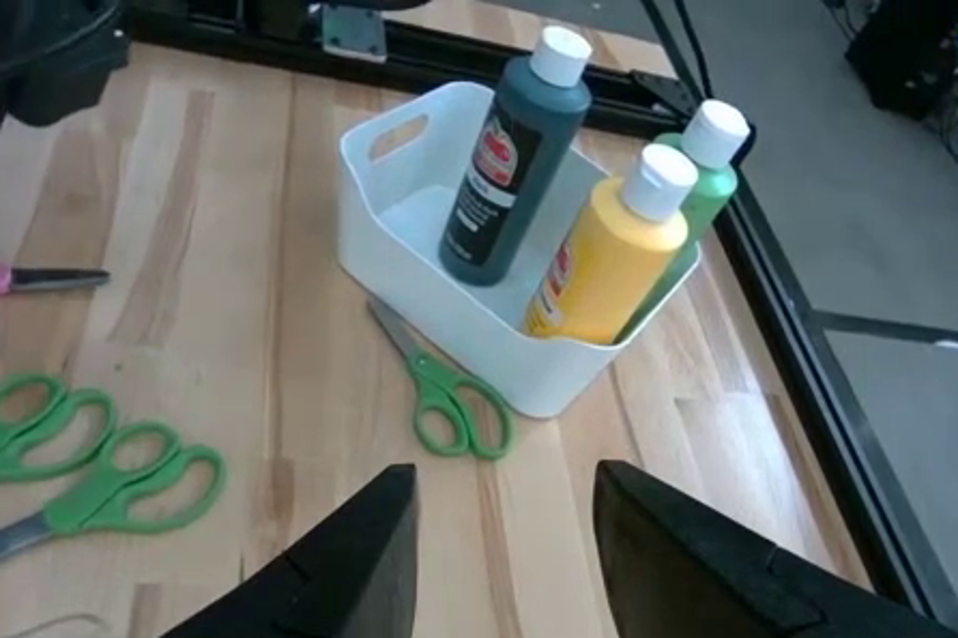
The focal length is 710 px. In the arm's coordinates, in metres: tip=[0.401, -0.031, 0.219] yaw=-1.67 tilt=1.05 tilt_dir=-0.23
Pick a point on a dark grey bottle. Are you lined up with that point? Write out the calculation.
Dark grey bottle: pixel (540, 104)
Spot straight below the gripper: below the image
Error right in the image ≈ 0.053 m
Error up in the image ≈ 0.282 m
Image right, in the arm's axes = (cos(yaw), sin(yaw)) = (cos(-1.67), sin(-1.67)) = (-0.099, -0.995)
Image up, in the arm's axes = (-sin(yaw), cos(yaw)) = (0.995, -0.099)
Move = error right * image right + error up * image up = 0.053 * (-0.099, -0.995) + 0.282 * (0.995, -0.099) = (0.275, -0.081) m
Goal = tip + move = (0.401, -0.031) + (0.275, -0.081) = (0.676, -0.112) m
Length of the move = sqrt(0.275^2 + (-0.081)^2) = 0.287 m
Lined up (within 0.02 m)? 0.287 >= 0.02, so no
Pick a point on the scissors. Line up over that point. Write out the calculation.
Scissors: pixel (437, 377)
Spot straight below the gripper: below the image
Error right in the image ≈ 0.030 m
Error up in the image ≈ 0.205 m
Image right, in the arm's axes = (cos(yaw), sin(yaw)) = (cos(-1.67), sin(-1.67)) = (-0.099, -0.995)
Image up, in the arm's axes = (-sin(yaw), cos(yaw)) = (0.995, -0.099)
Move = error right * image right + error up * image up = 0.030 * (-0.099, -0.995) + 0.205 * (0.995, -0.099) = (0.201, -0.050) m
Goal = tip + move = (0.401, -0.031) + (0.201, -0.050) = (0.602, -0.081) m
Length of the move = sqrt(0.201^2 + (-0.050)^2) = 0.207 m
Lined up before the move (within 0.02 m)? 0.207 >= 0.02, so no
